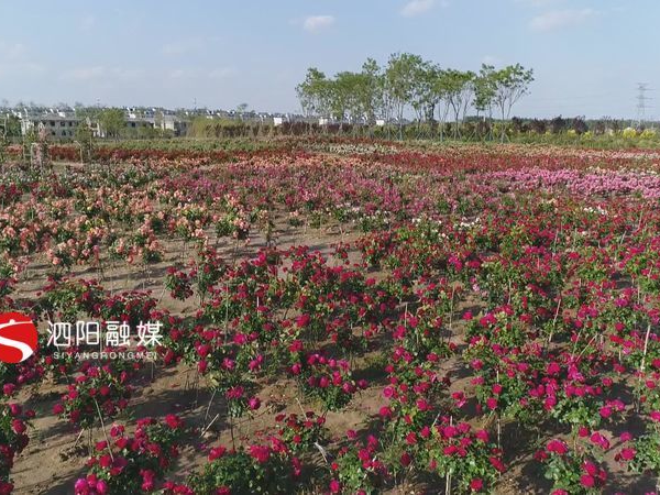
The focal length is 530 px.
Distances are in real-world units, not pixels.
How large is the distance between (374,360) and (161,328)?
2.18 meters

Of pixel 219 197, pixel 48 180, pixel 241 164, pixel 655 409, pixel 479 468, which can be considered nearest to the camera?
pixel 479 468

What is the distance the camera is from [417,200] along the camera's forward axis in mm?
12467

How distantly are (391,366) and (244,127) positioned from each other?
164 ft

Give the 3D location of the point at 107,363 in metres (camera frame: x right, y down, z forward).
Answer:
(-2.16, 1.13, 5.16)

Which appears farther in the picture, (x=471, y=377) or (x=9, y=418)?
(x=471, y=377)

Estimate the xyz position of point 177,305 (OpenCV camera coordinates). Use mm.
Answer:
(-2072, 785, 7227)

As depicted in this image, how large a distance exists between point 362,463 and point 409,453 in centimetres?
57

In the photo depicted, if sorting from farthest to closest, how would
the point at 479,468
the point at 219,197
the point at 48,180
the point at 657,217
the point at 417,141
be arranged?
the point at 417,141
the point at 48,180
the point at 219,197
the point at 657,217
the point at 479,468

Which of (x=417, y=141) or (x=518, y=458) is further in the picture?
(x=417, y=141)

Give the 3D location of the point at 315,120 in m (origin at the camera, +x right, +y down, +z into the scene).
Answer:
(-2.01, -17.27, 71.86)

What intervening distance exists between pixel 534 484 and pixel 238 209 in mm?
8122

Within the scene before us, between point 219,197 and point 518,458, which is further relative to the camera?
point 219,197

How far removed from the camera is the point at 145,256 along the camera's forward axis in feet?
25.5

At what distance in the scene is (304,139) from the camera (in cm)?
3832

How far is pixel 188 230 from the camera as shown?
347 inches

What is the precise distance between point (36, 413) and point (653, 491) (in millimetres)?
5151

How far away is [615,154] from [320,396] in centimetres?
2733

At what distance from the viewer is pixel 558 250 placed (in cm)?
864

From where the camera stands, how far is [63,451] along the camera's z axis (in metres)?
4.36

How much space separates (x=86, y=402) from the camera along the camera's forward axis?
4020mm

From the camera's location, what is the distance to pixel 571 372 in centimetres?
396

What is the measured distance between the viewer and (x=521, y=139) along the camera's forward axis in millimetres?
41935
